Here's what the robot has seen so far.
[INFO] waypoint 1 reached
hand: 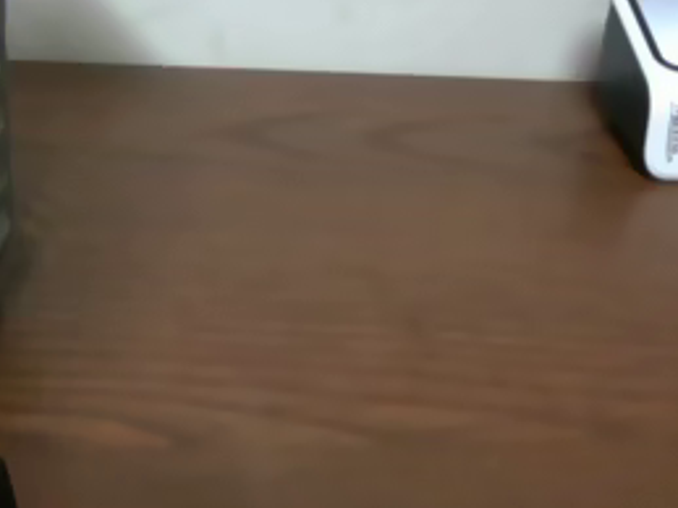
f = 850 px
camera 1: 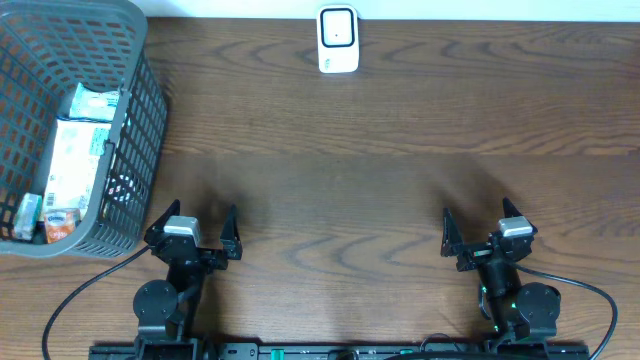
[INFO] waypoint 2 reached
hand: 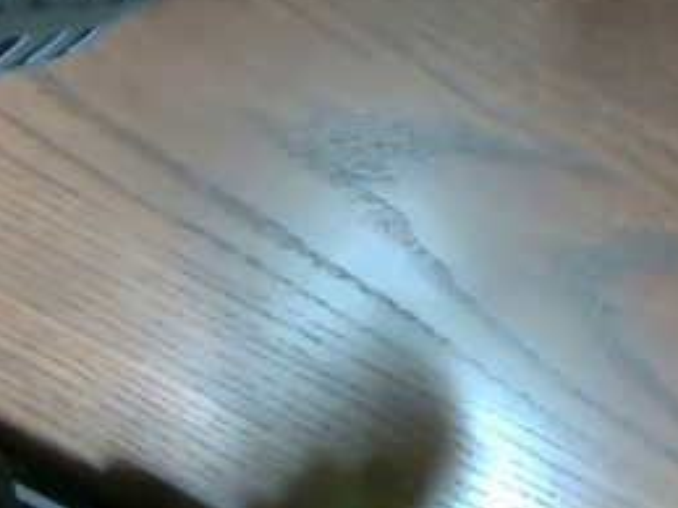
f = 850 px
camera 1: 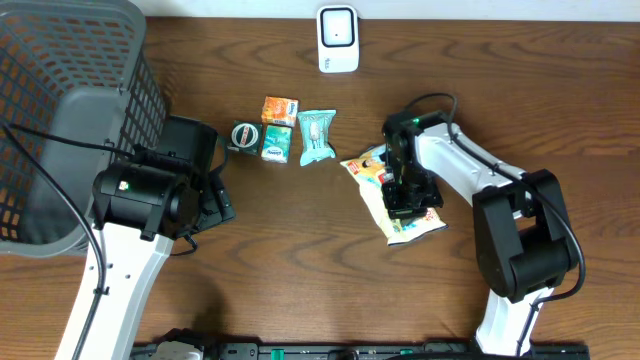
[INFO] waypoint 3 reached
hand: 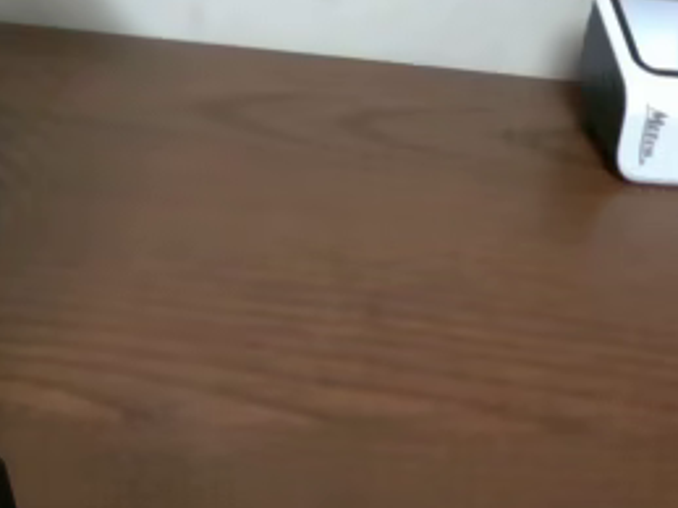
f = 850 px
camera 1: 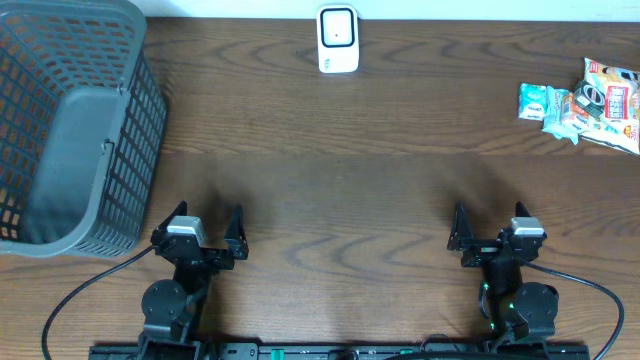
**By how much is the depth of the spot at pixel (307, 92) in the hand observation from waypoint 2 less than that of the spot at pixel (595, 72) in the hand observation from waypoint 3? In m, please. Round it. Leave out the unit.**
0.20

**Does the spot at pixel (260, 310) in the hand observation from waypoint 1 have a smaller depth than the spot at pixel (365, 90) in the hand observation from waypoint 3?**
yep

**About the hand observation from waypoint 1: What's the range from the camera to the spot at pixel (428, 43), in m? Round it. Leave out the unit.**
0.59

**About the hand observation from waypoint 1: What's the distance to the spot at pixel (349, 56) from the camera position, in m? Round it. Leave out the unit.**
0.60

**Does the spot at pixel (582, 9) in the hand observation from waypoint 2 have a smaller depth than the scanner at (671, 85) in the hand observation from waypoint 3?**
yep

